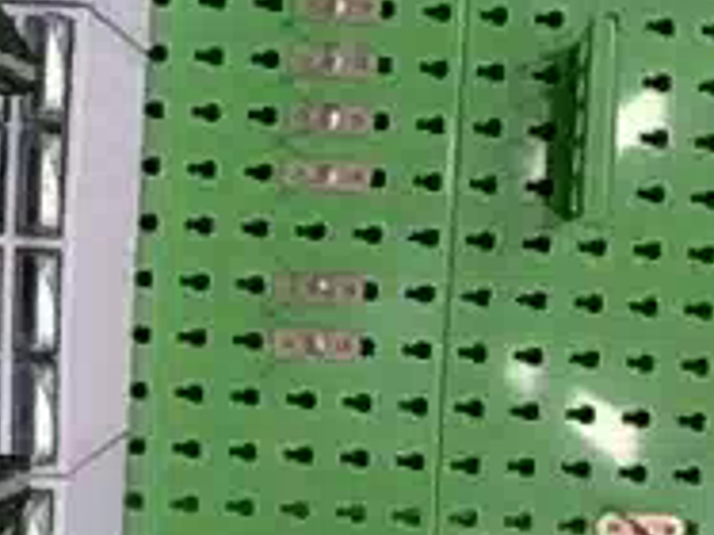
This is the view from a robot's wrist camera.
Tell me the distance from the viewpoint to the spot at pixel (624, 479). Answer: 727mm.
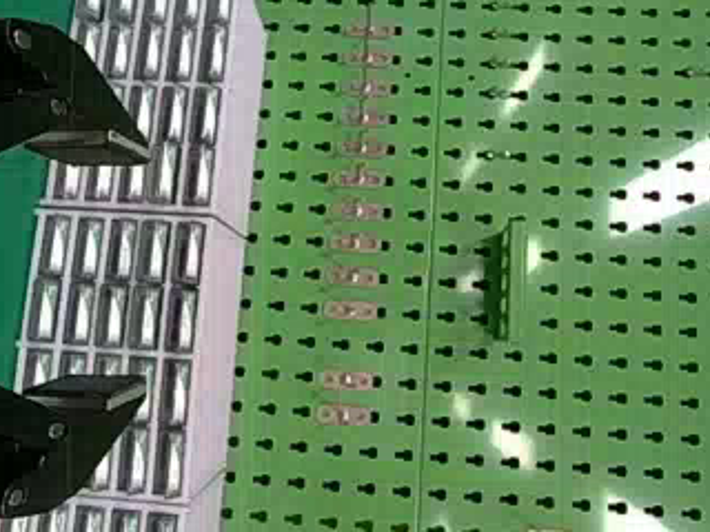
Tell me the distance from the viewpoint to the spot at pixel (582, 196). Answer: 715mm.
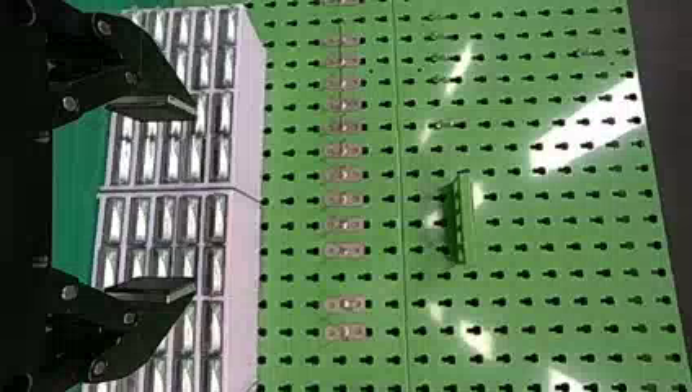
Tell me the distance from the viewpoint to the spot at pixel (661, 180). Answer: 749mm.
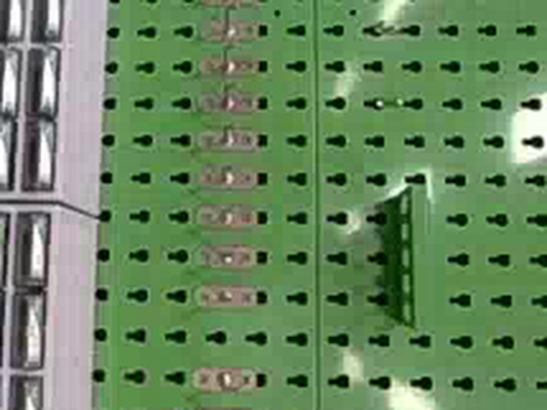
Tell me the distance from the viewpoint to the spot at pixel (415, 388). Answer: 684mm.
